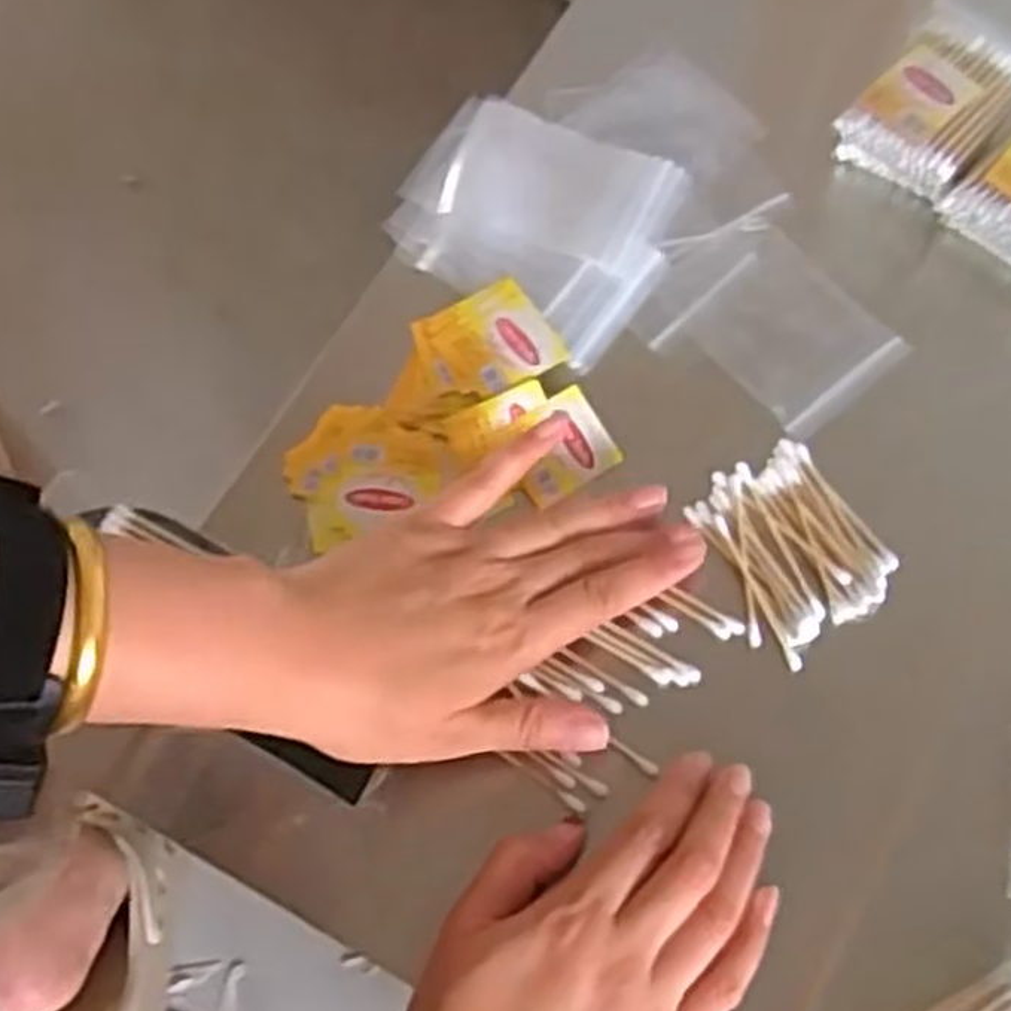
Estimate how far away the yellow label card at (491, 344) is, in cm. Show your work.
Edge pixels: (428, 373), (543, 315)
Physical span: about 5.7 cm
Span in pixels = sqrt((543 - 428)^2 + (373 - 315)^2) = 129 px
Focal length: about 1170 px
Depth = focal length * physical span / span in pixels = 1170 * 5.7 / 129 = 51.7 cm
